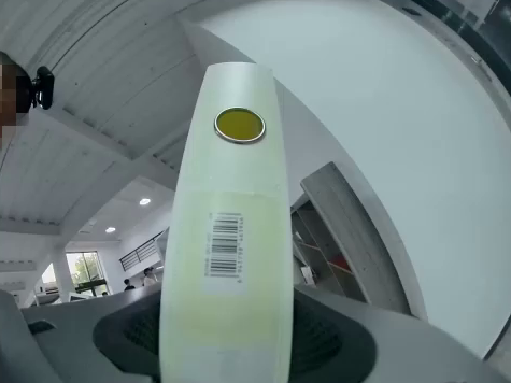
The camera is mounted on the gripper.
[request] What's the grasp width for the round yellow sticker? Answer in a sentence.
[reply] I'd estimate 3.3 cm.
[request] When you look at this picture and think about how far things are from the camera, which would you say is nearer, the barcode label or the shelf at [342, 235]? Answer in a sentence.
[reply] The barcode label is closer to the camera.
